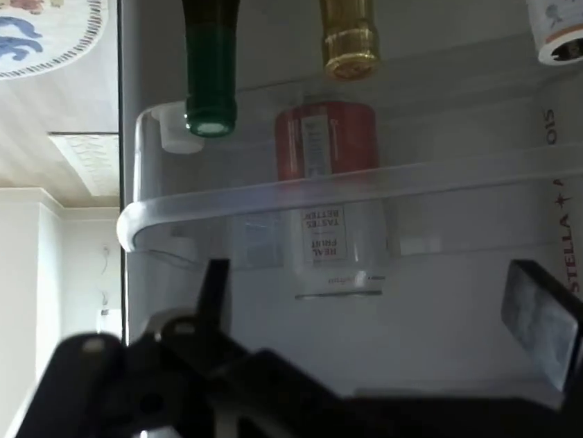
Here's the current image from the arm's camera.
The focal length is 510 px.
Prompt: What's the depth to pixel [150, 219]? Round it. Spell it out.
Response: eleven inches

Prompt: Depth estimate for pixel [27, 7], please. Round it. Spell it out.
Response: fifty-four inches

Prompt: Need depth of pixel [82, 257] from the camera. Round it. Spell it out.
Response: one hundred sixty-eight inches

